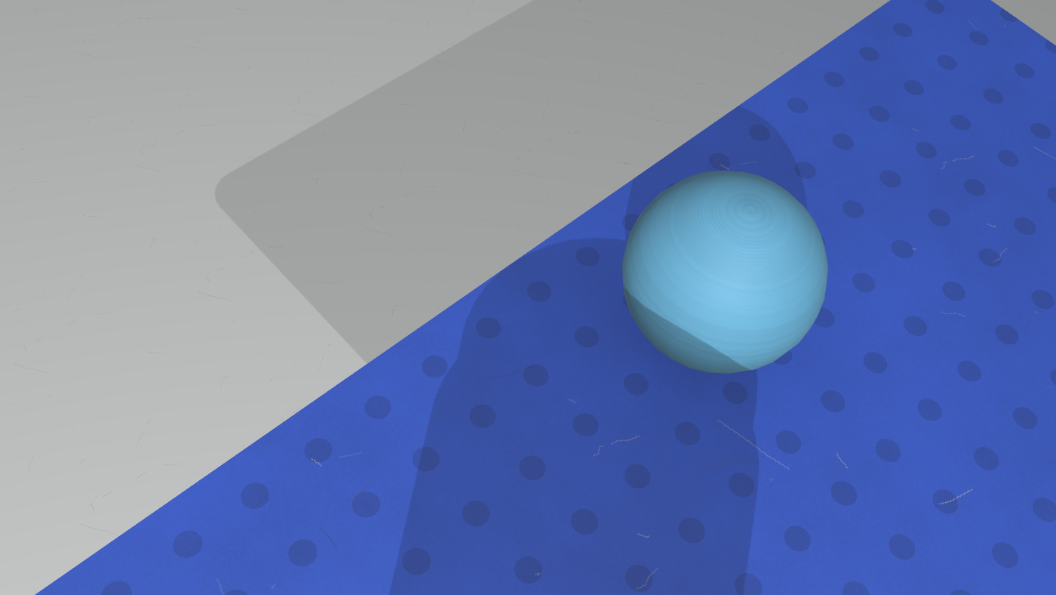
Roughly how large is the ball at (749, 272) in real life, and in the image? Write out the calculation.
Physical size ≈ 5.4 cm
Edges: (622, 272), (827, 272)
Size in pixels = 827 - 622 = 205 px
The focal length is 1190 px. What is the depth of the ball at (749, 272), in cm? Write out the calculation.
Distance = focal length * physical size / size in pixels = 1190 * 5.4 / 205 = 31.3 cm
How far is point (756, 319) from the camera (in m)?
0.308
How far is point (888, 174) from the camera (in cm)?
39.9
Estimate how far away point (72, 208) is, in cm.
118.1
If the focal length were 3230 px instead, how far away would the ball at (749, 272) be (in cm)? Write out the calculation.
Distance = focal length * physical size / size in pixels = 3230 * 5.4 / 205 = 85.1 cm
